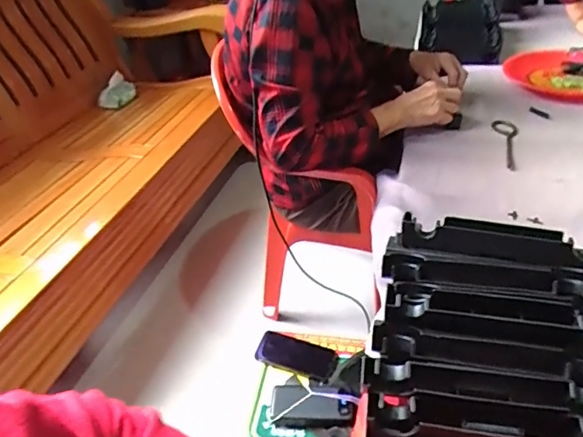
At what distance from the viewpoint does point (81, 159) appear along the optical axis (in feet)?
5.27

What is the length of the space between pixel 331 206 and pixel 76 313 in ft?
2.28

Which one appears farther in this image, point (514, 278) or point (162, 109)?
point (162, 109)

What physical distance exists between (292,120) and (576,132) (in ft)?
1.73

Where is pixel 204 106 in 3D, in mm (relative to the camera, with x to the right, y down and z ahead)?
(-328, -425, 1809)

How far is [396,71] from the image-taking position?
3.770 feet

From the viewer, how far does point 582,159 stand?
806mm

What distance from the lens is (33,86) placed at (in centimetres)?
166.2

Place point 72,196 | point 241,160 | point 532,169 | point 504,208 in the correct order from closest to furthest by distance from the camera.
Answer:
point 504,208
point 532,169
point 72,196
point 241,160

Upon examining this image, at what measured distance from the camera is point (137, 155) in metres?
1.47

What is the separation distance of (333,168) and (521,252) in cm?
46.4

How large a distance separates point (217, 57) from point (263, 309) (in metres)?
0.70

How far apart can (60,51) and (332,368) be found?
144.7cm

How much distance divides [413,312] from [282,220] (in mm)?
665

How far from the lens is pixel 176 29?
2.06 meters

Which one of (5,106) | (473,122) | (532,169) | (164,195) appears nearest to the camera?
(532,169)

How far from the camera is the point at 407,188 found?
0.77 metres

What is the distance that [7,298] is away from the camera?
1072 mm

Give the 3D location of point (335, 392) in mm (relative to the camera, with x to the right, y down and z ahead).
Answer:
(88, 350, 962)

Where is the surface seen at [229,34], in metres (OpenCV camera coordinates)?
(-0.115, -0.344, 0.894)

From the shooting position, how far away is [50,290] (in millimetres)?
1098

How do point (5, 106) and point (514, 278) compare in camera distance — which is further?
point (5, 106)
